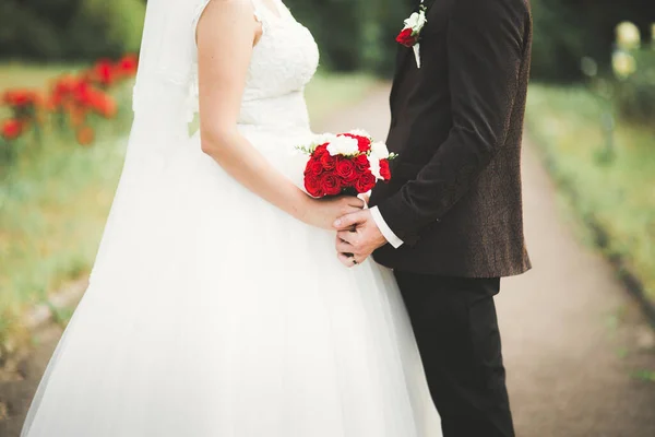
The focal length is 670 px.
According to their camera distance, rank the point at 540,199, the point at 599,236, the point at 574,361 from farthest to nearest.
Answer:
the point at 540,199, the point at 599,236, the point at 574,361

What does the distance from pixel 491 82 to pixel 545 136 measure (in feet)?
30.9

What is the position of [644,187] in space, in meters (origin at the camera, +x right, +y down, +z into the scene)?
(3.48, -0.34, 7.35)

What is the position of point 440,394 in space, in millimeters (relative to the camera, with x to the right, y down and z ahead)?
(414, 646, 2453)

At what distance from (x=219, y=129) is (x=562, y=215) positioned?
19.9 feet

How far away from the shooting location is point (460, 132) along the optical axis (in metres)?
2.13

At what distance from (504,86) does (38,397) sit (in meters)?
2.03

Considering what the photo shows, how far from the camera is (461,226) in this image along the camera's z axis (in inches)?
91.2

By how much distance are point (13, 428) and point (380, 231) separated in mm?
2248

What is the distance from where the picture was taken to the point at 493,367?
237 centimetres

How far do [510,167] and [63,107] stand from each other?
21.9ft

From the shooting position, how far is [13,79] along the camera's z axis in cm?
1488

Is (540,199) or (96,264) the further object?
(540,199)

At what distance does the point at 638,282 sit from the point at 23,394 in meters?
4.41

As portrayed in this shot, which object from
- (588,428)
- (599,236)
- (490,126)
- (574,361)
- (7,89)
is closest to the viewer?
(490,126)

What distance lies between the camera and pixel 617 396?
3.84 metres

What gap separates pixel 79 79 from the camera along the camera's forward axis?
8.42 m

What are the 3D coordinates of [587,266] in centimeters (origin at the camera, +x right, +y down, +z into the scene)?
(233, 42, 599)

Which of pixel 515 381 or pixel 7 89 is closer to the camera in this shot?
pixel 515 381

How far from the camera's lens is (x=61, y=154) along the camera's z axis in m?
7.56

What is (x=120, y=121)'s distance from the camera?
8820mm

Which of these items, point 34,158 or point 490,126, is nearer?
point 490,126

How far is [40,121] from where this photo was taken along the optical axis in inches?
295
